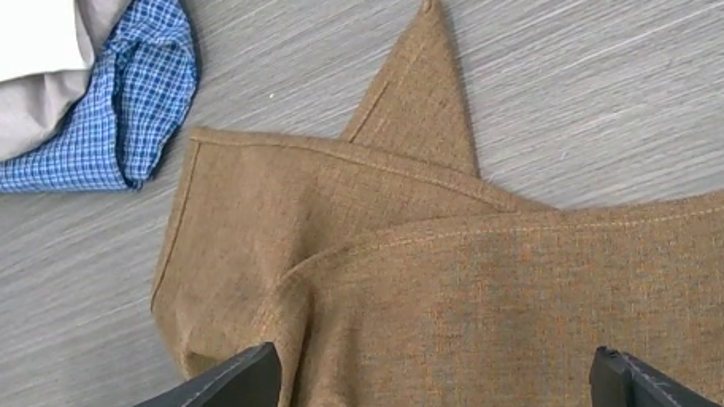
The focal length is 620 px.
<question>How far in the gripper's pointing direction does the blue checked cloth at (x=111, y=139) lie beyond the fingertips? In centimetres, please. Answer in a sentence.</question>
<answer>Counting only the direction the gripper points, the blue checked cloth at (x=111, y=139) is ahead of the jaw tips by 25.2cm.</answer>
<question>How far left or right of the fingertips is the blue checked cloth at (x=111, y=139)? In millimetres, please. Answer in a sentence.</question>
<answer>The arm's lateral step to align the jaws with the blue checked cloth at (x=111, y=139) is 218mm left.</answer>
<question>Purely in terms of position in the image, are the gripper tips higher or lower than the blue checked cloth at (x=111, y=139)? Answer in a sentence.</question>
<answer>In the image, the gripper tips appear lower than the blue checked cloth at (x=111, y=139).</answer>
